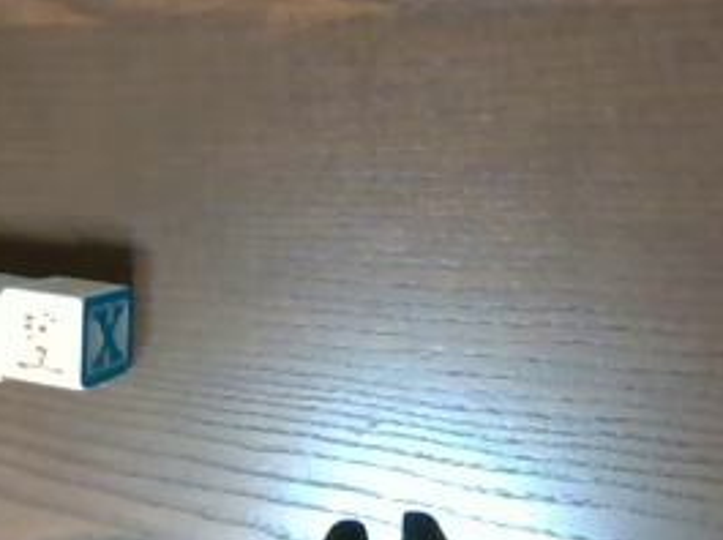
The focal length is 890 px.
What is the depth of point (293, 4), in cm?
27.6
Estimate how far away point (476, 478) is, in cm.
27.5
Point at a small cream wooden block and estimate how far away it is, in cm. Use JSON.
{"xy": [69, 315], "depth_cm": 27.8}
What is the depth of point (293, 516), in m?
0.296
